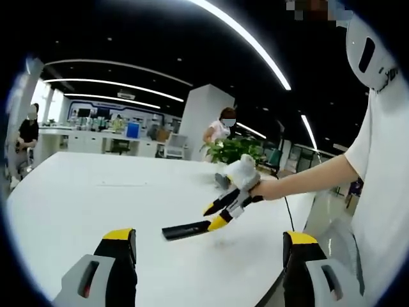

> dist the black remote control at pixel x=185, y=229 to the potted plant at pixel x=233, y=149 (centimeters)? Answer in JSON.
{"result_cm": 57.6}
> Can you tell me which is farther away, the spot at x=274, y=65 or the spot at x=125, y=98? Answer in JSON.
{"result": "spot at x=125, y=98"}
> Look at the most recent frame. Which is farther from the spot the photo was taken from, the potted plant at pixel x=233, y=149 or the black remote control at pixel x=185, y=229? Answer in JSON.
{"result": "potted plant"}
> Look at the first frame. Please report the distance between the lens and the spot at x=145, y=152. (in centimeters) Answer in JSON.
{"result_cm": 243.9}
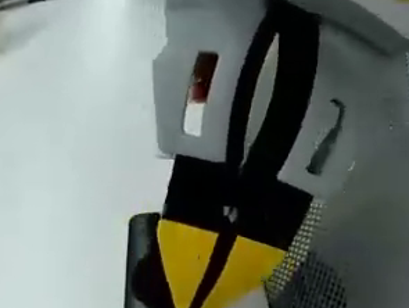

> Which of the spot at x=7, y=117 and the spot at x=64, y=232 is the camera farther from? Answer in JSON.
{"result": "spot at x=7, y=117"}
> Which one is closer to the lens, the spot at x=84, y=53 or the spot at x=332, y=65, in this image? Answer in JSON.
{"result": "spot at x=332, y=65"}
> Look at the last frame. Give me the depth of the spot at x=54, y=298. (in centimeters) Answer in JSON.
{"result_cm": 13.2}
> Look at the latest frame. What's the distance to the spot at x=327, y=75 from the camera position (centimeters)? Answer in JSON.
{"result_cm": 9.3}
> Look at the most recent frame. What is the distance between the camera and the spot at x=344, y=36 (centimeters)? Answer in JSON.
{"result_cm": 8.7}
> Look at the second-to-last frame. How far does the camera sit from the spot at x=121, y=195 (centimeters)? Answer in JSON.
{"result_cm": 39.9}
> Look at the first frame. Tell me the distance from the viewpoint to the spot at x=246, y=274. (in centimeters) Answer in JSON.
{"result_cm": 21.4}
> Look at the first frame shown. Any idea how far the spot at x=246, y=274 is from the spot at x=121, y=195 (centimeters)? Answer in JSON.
{"result_cm": 45.6}
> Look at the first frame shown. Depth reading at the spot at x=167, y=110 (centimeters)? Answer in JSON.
{"result_cm": 514.2}
